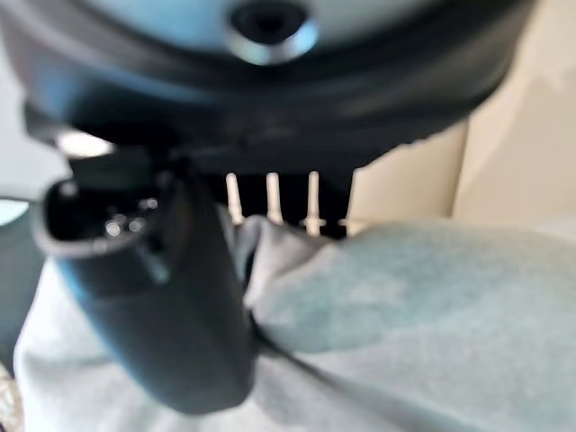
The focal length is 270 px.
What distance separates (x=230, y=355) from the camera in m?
0.08

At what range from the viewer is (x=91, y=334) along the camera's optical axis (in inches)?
3.79

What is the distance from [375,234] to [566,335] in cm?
6.7

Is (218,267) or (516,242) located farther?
(516,242)

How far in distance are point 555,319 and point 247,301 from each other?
101 mm

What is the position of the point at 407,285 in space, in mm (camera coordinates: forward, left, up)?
(93, -41, -21)

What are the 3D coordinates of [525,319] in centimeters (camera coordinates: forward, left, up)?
(8.8, -7.8, -3.1)

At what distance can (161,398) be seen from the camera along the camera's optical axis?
7.9 centimetres

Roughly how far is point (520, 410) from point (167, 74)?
0.429 feet

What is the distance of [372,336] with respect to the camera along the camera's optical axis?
9.2cm

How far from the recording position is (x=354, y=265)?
0.09 metres

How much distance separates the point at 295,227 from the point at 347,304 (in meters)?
0.04

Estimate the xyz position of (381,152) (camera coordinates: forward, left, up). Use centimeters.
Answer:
(6.6, -2.3, 1.8)

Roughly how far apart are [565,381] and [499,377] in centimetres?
1.9

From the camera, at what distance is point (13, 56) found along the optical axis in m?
0.05

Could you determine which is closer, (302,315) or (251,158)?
(251,158)

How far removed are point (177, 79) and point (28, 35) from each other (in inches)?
0.98

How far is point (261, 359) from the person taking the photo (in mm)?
94

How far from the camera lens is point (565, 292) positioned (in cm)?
8.9

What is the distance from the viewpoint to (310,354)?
93mm
